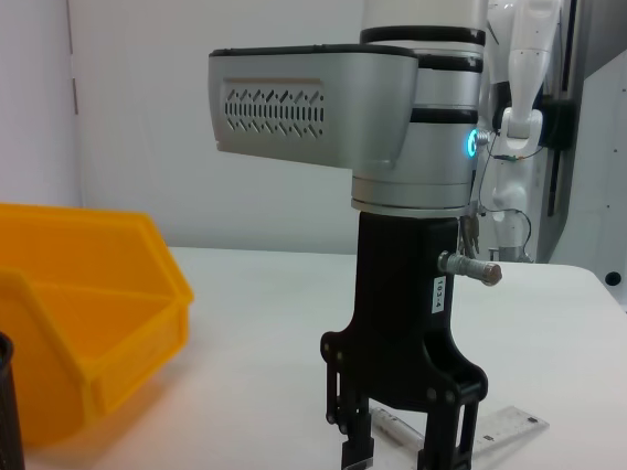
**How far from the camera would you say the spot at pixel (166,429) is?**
About 43.4 cm.

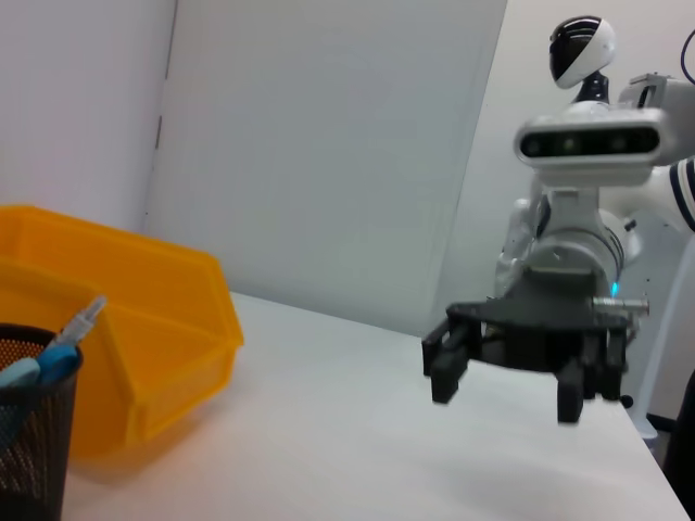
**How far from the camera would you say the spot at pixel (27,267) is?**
About 39.8 cm.

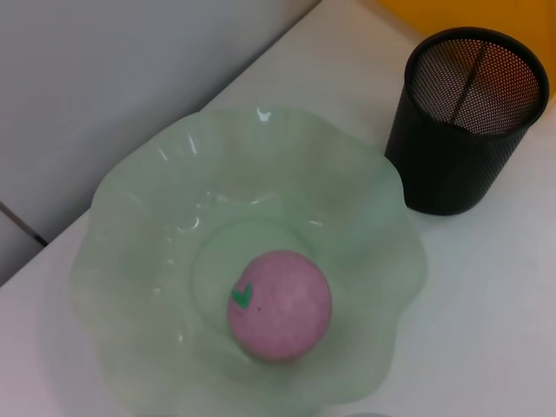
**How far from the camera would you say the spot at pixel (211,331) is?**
About 36.3 cm.

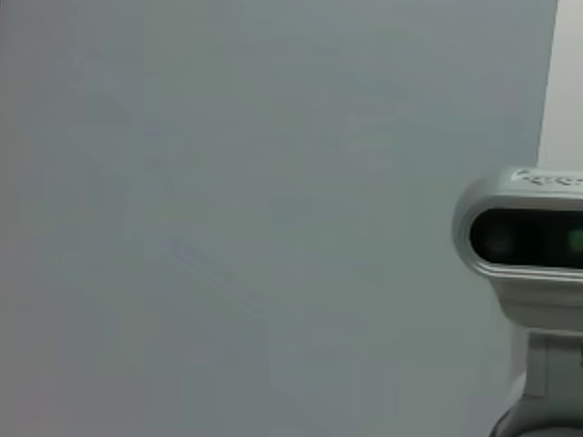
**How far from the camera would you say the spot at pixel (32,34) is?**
About 84.3 cm.

